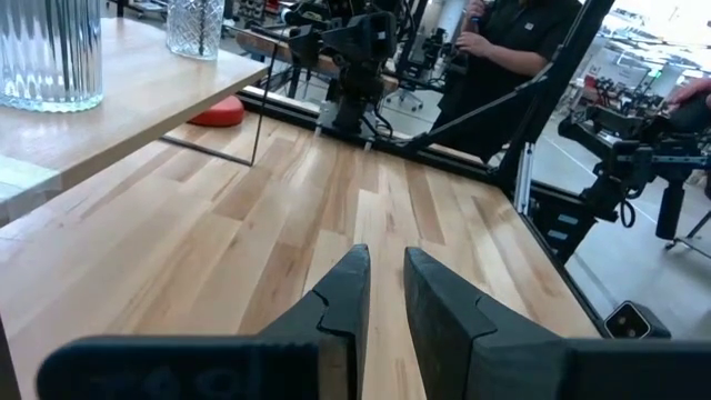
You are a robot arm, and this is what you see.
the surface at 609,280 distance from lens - 2735 millimeters
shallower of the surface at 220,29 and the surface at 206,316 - The surface at 206,316
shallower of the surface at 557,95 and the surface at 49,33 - The surface at 49,33
